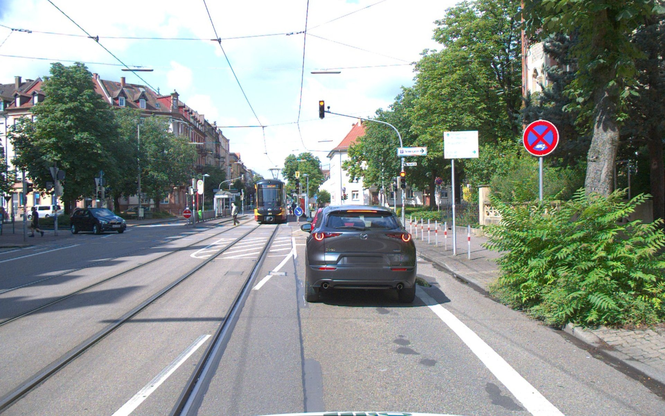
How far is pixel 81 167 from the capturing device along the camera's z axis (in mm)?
47612

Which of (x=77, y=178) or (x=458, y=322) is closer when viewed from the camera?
(x=458, y=322)

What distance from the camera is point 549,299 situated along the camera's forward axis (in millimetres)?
8215

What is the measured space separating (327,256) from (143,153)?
54221mm

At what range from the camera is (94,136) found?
47.5m

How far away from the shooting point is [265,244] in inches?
845

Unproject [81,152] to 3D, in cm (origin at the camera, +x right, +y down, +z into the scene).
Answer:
(-2176, -426, 4751)

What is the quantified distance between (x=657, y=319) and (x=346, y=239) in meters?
4.22

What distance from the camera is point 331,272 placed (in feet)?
27.5

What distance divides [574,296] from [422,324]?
193 centimetres

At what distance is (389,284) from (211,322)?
2.69 metres

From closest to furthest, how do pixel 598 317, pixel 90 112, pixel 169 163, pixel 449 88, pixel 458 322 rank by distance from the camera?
pixel 598 317 → pixel 458 322 → pixel 449 88 → pixel 90 112 → pixel 169 163

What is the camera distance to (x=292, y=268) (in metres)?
14.3

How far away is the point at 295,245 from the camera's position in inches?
850

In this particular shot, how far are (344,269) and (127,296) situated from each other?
394cm

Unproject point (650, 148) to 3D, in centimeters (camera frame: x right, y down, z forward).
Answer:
(773, -133, 1382)

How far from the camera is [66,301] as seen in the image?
30.6ft

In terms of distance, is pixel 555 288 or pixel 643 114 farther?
pixel 643 114

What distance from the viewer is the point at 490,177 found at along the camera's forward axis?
79.4 ft

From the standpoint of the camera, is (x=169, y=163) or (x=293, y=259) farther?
(x=169, y=163)

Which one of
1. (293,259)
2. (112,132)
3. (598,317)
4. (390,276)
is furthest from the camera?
(112,132)

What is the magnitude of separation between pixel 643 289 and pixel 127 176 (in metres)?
58.0

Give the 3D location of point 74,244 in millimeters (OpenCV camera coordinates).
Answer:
(-12441, 1800, 26373)
